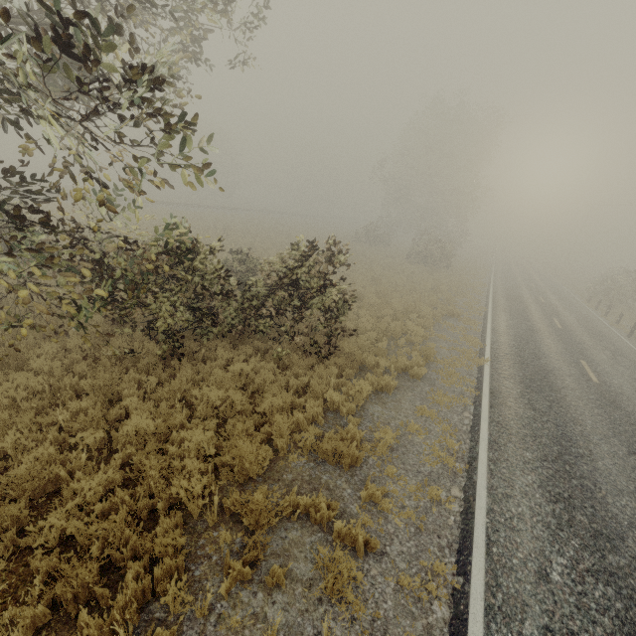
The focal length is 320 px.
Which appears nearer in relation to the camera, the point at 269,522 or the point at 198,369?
the point at 269,522

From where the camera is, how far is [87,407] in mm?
6328

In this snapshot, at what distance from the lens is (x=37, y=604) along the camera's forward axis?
3711 mm

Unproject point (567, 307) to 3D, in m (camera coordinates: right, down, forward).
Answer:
(18.79, -0.78, 23.91)

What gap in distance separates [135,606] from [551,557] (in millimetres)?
5852

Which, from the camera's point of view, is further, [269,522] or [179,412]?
[179,412]

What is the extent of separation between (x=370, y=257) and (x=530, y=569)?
1020 inches

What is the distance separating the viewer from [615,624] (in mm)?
4199

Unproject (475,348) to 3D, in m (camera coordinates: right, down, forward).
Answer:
(6.60, 1.27, 13.32)

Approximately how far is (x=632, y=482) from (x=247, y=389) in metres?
8.80

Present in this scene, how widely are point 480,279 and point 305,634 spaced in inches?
1225

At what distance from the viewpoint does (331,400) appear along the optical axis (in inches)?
305

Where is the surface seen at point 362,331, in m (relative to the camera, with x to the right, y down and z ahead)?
(1.77, 0.54, 12.73)

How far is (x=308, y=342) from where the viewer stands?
10531mm

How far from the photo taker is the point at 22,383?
6.35m

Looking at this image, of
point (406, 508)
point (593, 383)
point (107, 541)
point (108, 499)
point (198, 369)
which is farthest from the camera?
point (593, 383)

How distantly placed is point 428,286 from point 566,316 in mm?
9098

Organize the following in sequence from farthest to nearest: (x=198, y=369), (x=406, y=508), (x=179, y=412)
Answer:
(x=198, y=369) → (x=179, y=412) → (x=406, y=508)

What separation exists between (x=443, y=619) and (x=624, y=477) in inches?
229

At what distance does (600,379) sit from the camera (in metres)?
11.9

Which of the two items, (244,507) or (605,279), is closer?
(244,507)

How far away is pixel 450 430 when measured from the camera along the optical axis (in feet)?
25.6
